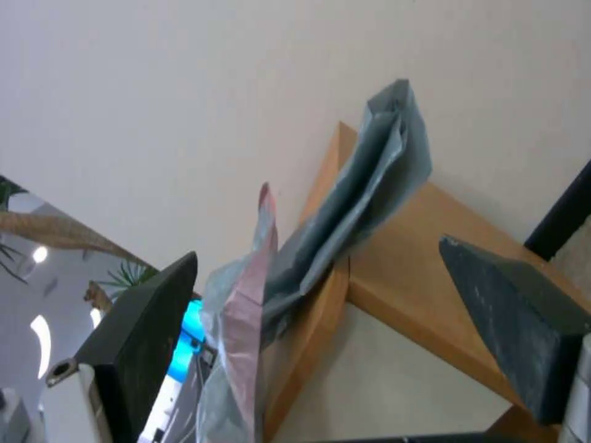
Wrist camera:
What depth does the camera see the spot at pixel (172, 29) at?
52.1 cm.
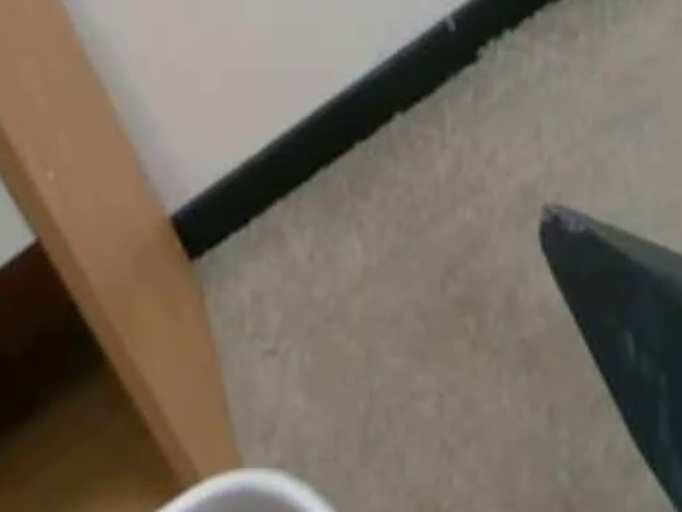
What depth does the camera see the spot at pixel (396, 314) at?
70.2 cm.
